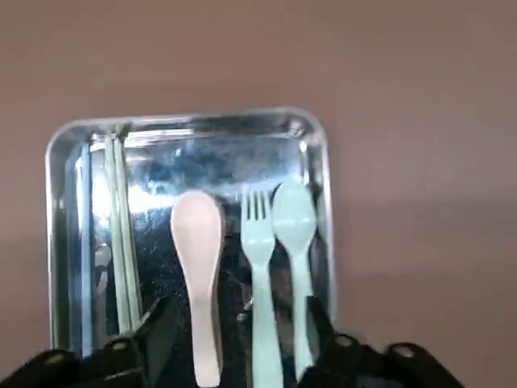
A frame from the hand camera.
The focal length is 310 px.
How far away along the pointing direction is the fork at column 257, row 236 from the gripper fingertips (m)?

0.085 metres in the pointing direction.

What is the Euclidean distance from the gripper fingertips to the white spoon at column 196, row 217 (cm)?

I'd put it at 9.5 centimetres.

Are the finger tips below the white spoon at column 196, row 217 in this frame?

Yes.

